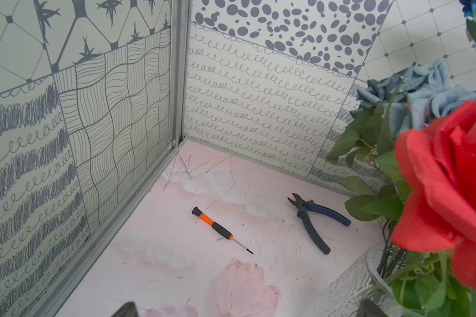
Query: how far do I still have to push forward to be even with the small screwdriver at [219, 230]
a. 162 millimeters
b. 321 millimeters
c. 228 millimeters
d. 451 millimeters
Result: b
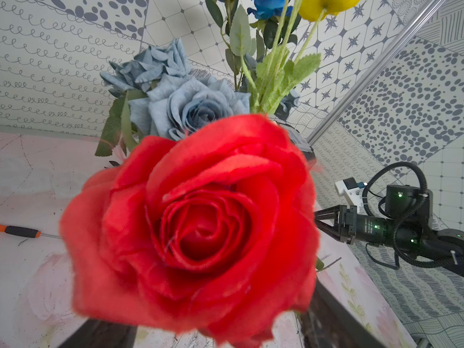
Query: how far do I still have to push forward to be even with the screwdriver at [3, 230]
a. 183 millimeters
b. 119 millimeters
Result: a
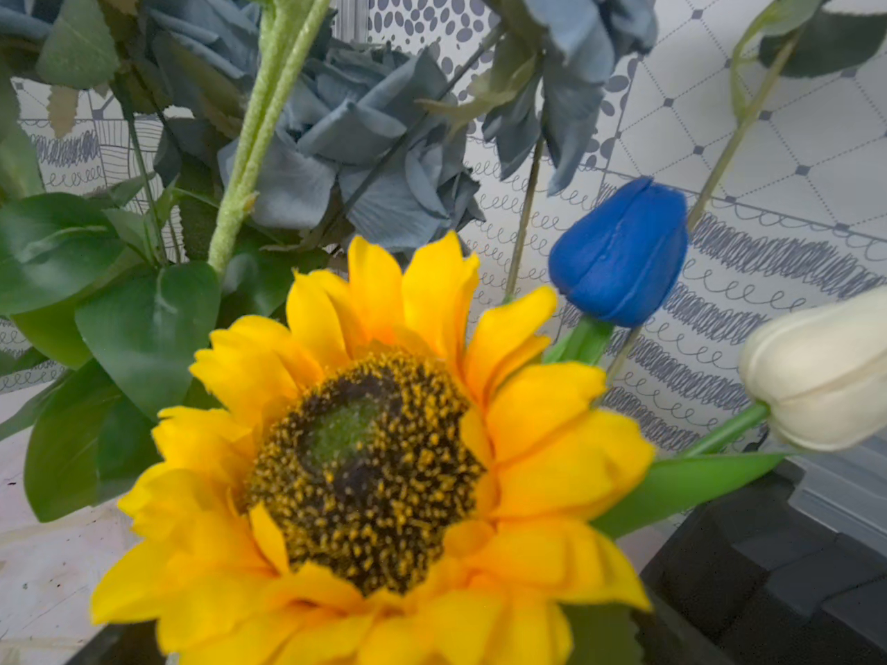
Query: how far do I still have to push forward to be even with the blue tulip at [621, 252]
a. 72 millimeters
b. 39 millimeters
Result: a
